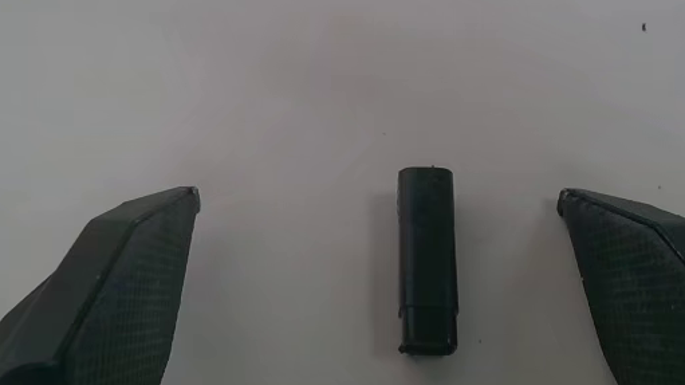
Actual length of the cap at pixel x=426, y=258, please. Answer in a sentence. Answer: Physically, the cap at pixel x=426, y=258 is about 34 mm in length.
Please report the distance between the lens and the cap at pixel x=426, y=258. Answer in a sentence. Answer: The camera is separated from the cap at pixel x=426, y=258 by 93 mm.
